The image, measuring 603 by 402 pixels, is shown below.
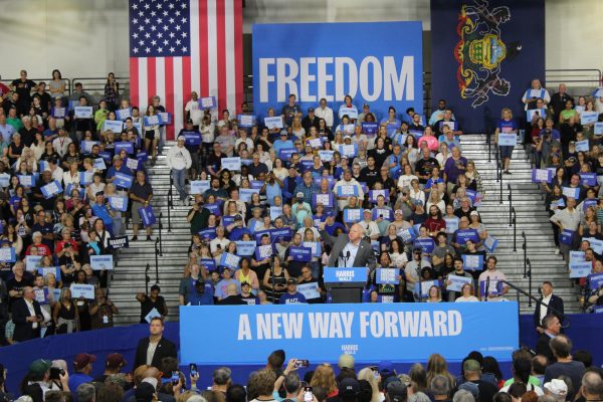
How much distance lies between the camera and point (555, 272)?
26.8 metres

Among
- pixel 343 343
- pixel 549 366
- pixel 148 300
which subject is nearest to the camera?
pixel 549 366

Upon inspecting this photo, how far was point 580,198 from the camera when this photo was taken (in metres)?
27.1

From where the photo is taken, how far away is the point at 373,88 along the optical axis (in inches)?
1276

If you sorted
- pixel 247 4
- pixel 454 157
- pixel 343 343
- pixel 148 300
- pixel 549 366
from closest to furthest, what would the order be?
pixel 549 366, pixel 343 343, pixel 148 300, pixel 454 157, pixel 247 4

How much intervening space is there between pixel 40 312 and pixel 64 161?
6.80 m

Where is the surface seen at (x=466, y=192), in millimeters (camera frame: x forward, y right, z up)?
(26859, 3602, 186)

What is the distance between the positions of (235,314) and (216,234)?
5.99 meters

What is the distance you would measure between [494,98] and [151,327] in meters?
17.3

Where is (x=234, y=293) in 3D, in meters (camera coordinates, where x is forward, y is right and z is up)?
(23.19, -1.26, -1.75)

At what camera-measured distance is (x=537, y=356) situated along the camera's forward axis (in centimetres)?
1323

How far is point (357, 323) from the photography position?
19797 mm

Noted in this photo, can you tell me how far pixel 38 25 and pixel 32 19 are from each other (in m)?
0.25

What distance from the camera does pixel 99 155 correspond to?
28656 mm

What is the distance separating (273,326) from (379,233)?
6.26m

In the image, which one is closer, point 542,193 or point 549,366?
point 549,366

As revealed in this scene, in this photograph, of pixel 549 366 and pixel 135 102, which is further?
pixel 135 102

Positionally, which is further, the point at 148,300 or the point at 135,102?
the point at 135,102

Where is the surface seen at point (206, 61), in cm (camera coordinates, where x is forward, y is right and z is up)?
(3250, -250, 367)

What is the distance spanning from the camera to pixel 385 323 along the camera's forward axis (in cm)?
1984

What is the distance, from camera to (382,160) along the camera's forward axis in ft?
94.3

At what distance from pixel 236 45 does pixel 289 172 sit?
6111 mm

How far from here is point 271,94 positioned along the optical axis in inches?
1277
